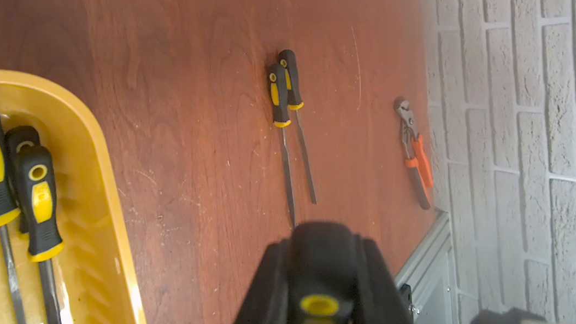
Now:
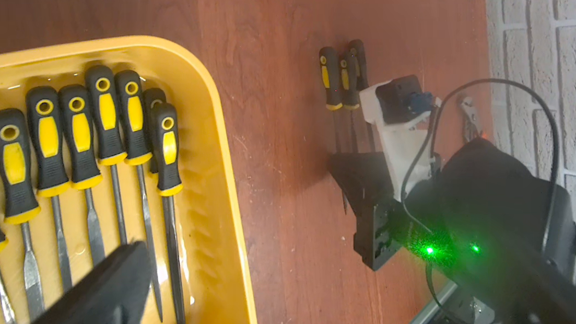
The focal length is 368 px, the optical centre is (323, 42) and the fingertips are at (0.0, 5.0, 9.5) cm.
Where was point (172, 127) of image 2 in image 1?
[44, 177]
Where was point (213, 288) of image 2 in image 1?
out of view
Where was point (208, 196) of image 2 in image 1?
[98, 254]
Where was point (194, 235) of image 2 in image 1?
[85, 299]
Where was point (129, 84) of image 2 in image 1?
out of view
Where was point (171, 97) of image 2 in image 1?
[46, 137]
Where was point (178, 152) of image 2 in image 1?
[57, 204]
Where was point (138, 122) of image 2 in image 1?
out of view
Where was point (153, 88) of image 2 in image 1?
[22, 127]
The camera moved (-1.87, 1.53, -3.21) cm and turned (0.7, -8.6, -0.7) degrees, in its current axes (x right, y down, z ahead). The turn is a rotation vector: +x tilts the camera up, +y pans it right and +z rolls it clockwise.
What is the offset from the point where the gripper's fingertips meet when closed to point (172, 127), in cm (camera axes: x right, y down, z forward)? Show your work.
Same point in image 1: (44, 177)
Lens distortion: small
Corrected for the turn = (44, 177) rotated by (-0.7, 8.6, 0.7) degrees = (120, 166)
Disparity in x = 120 − 172 = -52 px
Pixels from centre = 120 − 323 = -203 px
Depth = (focal length × move right − pixels from centre × move ahead) / disparity = (368 × (-1.87) − (-203) × (-3.21)) / (-52) = (-688.16 − 651.63) / (-52) = -1339.79 / (-52) = 25.8 cm
Right of the camera ≈ -10.6 cm
Down from the camera ≈ 5.6 cm
Offset = (right, down, depth) − fingertips = (-10.6, 5.6, 25.8) − (0.0, 5.0, 9.5) = (-10.6, 0.6, 16.3) cm
Would the fingertips close on that exact spot? no
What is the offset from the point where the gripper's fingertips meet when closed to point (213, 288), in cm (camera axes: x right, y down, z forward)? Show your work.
Same point in image 1: out of view, so can't triangulate
Estimated depth ≈ 28.5 cm
Right of the camera ≈ -8.5 cm
Down from the camera ≈ 17.9 cm
Offset = (right, down, depth) − fingertips = (-8.5, 17.9, 28.5) − (0.0, 5.0, 9.5) = (-8.5, 12.9, 19.0) cm
Would the fingertips close on that exact spot? no
